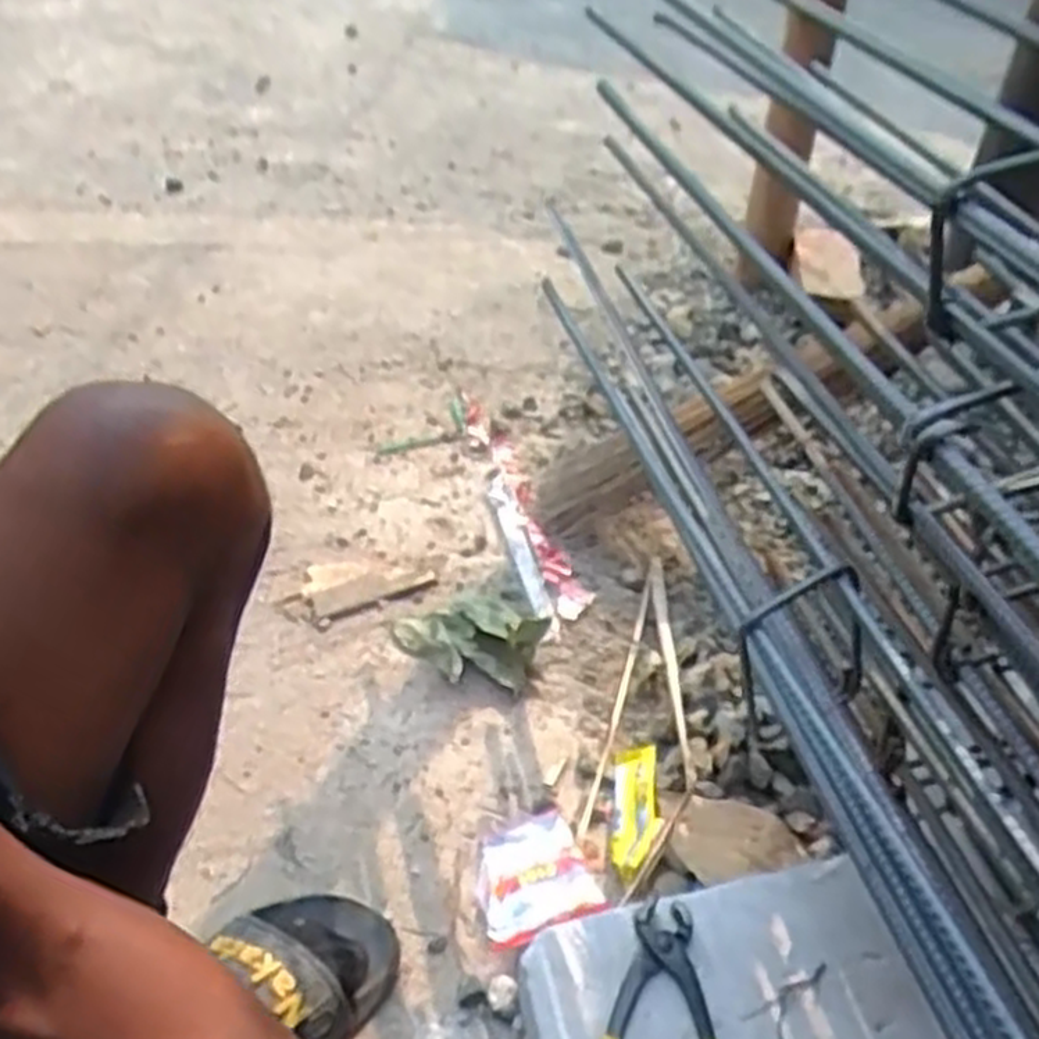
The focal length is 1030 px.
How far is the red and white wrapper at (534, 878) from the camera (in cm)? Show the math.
Edge pixels: (486, 936), (599, 884)
Real size: about 9.2 cm
Size in pixels = sqrt((599 - 486)^2 + (936 - 884)^2) = 124 px
Depth = focal length * real size / size in pixels = 1030 * 9.2 / 124 = 76.4 cm
